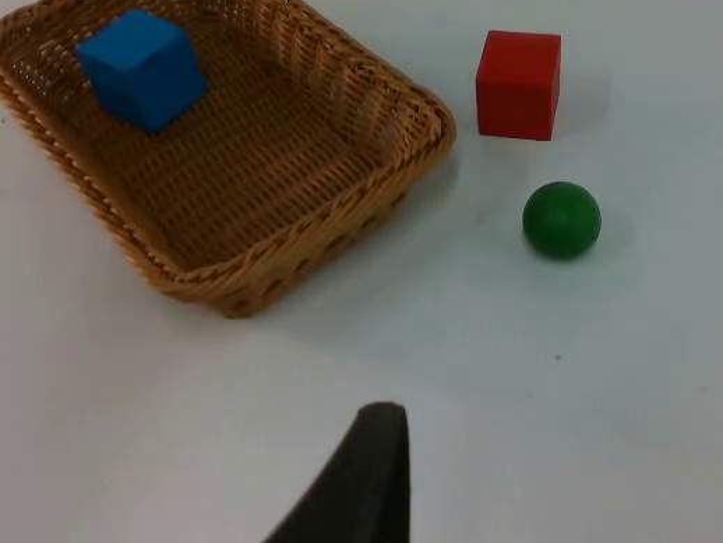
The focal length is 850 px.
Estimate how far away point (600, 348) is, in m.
0.44
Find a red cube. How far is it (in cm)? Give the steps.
Location: (517, 83)
Edges: (514, 137), (521, 33)
Apparent size = sqrt((521 - 514)^2 + (137 - 33)^2) = 104 px
Real size ≈ 6.5 cm
Depth = focal length * real size / apparent size = 850 * 6.5 / 104 = 53.1 cm
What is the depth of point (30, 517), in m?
0.40
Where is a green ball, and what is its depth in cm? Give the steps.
Location: (561, 219)
Edges: (522, 221), (600, 221)
Apparent size = 600 - 522 = 78 px
Real size ≈ 4.2 cm
Depth = focal length * real size / apparent size = 850 * 4.2 / 78 = 45.8 cm
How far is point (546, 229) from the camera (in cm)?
46.1
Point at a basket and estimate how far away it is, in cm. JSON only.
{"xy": [419, 109], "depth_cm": 48.2}
